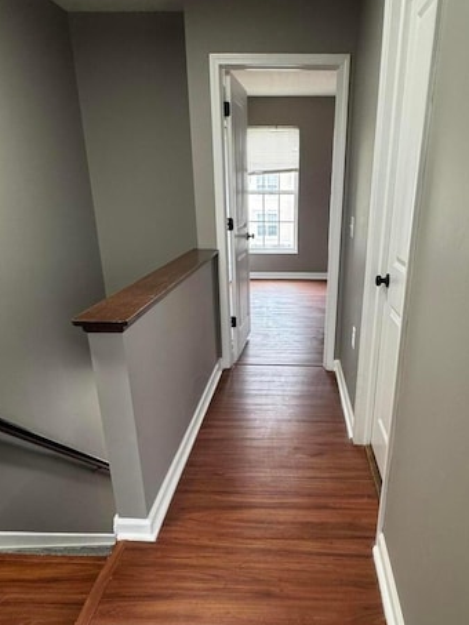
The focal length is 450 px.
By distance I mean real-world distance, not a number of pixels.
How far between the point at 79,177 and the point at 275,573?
3249 millimetres

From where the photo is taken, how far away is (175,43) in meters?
3.64

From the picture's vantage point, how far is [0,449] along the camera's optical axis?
2.70 metres

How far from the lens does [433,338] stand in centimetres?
110

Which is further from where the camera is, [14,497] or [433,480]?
[14,497]

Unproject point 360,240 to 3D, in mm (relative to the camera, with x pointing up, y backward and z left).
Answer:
(362, -2496, -708)

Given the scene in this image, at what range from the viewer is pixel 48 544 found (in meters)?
2.56

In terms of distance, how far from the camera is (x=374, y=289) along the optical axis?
7.03ft

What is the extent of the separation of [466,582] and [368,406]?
1539 mm

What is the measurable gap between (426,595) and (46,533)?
8.64ft

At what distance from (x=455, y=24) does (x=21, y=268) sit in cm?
264

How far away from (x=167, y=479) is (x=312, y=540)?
0.72 meters

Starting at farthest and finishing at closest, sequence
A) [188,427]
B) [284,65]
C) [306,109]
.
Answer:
[306,109] > [284,65] > [188,427]

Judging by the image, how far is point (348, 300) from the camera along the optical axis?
300cm

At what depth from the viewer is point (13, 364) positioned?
2.85m

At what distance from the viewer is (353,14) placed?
116 inches

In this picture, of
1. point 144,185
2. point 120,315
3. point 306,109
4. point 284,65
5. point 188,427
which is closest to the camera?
point 120,315

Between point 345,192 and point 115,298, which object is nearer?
point 115,298

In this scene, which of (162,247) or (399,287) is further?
(162,247)

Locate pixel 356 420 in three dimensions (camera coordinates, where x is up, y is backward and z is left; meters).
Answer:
(-0.63, -2.40, -0.70)

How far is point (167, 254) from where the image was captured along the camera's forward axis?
13.0ft

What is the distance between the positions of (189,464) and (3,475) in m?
1.24

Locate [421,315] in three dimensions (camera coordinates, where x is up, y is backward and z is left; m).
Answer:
(-0.02, -1.22, -0.53)
